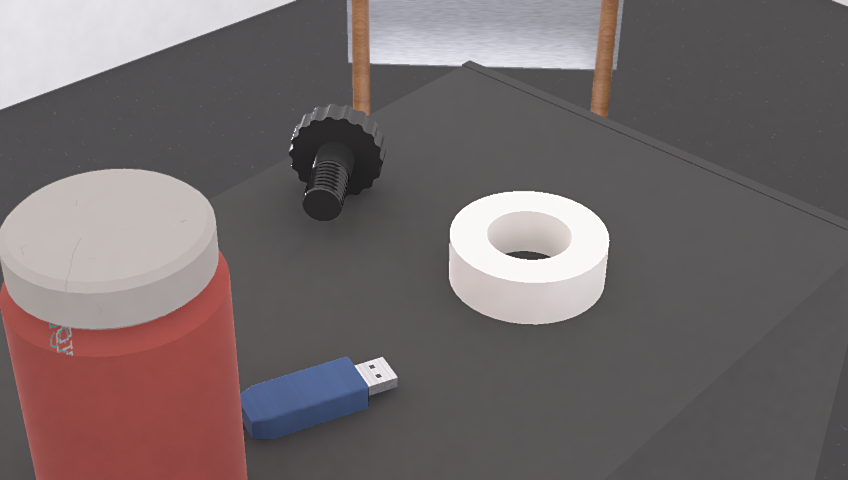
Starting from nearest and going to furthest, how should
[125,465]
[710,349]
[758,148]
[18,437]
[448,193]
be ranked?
[125,465]
[18,437]
[710,349]
[448,193]
[758,148]

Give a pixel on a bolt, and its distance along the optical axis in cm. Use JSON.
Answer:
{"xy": [335, 157], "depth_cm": 54.3}

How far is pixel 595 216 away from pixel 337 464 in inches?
5.88

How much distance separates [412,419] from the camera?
0.459 meters

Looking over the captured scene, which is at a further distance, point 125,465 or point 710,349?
point 710,349

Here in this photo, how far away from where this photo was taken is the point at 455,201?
56.7cm

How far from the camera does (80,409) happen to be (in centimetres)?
35.2

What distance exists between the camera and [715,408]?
19.26 inches

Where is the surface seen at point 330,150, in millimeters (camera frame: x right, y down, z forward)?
(-37, -36, 547)

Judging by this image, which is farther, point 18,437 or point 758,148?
point 758,148

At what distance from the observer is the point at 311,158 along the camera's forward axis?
0.558m

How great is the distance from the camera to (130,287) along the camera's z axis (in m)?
0.334

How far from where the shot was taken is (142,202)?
361 millimetres

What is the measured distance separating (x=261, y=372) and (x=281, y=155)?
266.0cm

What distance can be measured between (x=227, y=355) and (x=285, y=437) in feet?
0.288

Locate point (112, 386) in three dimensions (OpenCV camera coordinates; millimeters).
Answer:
(-79, 37, 347)

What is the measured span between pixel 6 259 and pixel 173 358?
0.048m

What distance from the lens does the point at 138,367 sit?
0.345 metres
